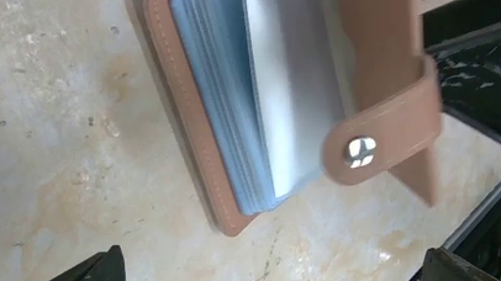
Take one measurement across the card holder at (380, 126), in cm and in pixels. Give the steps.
Real size: about 9.3 cm
Edges: (174, 105), (427, 56)
Size in the image = sqrt((427 - 174)^2 + (105 - 56)^2) = 258 px
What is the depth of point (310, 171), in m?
0.244
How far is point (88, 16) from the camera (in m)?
0.172
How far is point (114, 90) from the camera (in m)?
0.184
